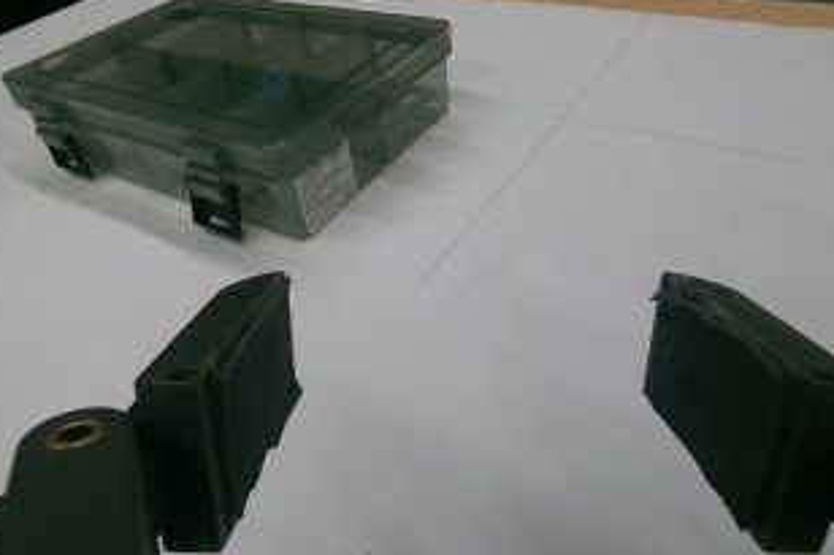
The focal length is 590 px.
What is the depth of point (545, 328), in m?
0.203
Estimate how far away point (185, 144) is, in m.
0.237
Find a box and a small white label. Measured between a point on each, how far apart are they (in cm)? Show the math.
Box: pixel (228, 142), depth ≈ 22.7 cm
Small white label: pixel (326, 182), depth ≈ 24.8 cm
Gap in the image plane ≈ 3.6 cm
Depth gap = 24.8 − 22.7 = 2.1 cm
Straight-line distance = √(gap in the image plane² + depth gap²) = √(3.6² + 2.1²) = 4.2 cm
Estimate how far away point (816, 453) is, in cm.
7.0
